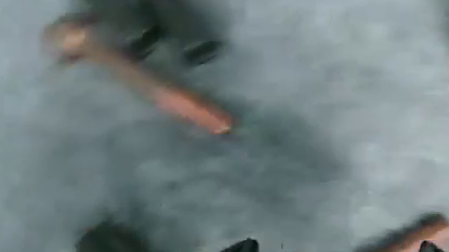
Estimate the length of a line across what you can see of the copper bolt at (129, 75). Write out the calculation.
Actual size ≈ 7.9 cm
Edges: (50, 25), (222, 133)
Size in pixels = √((222 - 50)² + (133 - 25)²) = 203 px
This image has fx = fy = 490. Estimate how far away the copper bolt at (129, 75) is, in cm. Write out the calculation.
Distance from the camera = focal length · actual size / size in pixels = 490 · 7.9 / 203 = 19.1 cm
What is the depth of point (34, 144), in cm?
17.7
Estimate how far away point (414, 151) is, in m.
0.193
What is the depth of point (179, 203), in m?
0.178
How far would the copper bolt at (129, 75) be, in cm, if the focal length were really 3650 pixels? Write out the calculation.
Distance from the camera = focal length · actual size / size in pixels = 3650 · 7.9 / 203 = 142.0 cm
